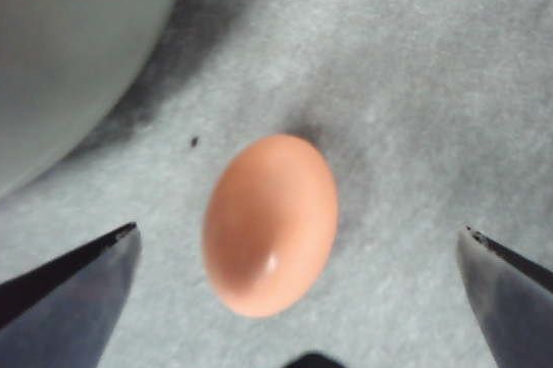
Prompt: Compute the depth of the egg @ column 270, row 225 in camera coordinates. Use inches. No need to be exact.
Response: 5 inches.

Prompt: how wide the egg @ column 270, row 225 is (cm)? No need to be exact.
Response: 4 centimetres.

